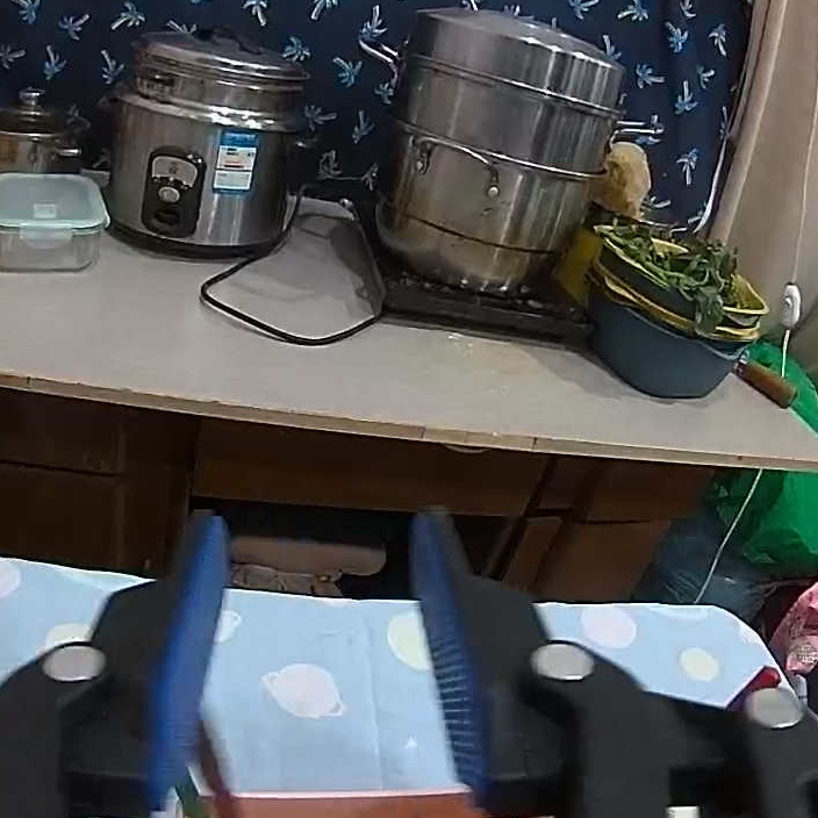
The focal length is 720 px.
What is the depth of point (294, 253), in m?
0.97
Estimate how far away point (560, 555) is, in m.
0.92
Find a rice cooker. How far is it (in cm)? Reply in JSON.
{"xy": [208, 113], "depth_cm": 80.3}
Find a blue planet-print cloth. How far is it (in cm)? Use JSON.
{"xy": [317, 690], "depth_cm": 40.5}
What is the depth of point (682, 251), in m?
0.76
